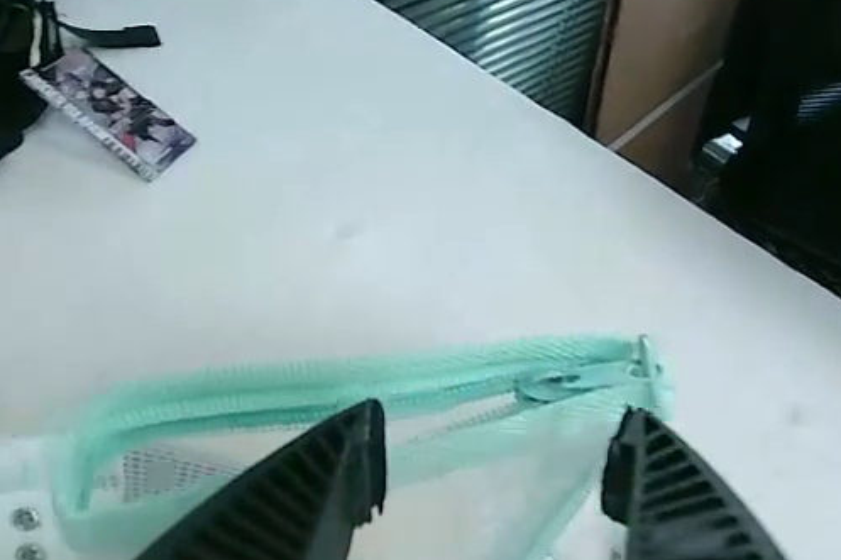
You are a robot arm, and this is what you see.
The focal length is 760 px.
- the small printed card estimated length (mm): 90
- the small printed card depth (from camera) (mm): 468
